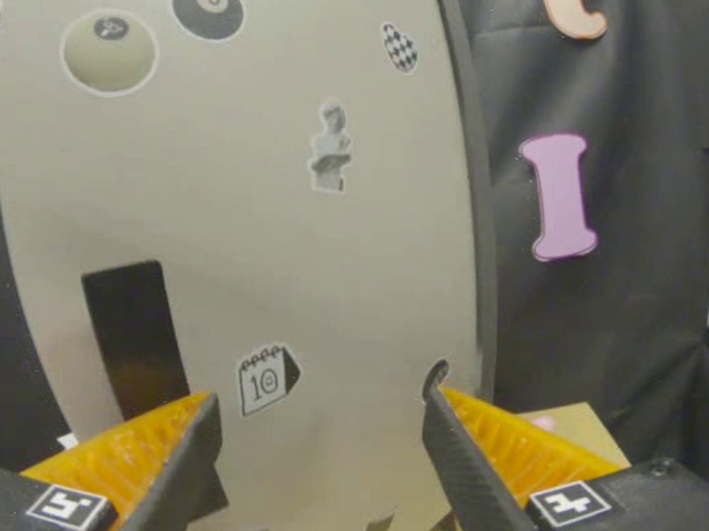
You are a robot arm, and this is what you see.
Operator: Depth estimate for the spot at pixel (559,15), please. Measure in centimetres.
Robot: roughly 80.6 cm
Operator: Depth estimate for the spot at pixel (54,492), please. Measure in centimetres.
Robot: roughly 6.6 cm
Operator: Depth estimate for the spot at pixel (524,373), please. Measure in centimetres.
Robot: roughly 103.1 cm
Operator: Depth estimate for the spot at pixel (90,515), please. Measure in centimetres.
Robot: roughly 6.3 cm
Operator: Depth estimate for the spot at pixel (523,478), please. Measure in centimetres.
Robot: roughly 9.5 cm
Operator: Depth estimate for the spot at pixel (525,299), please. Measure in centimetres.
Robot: roughly 98.5 cm
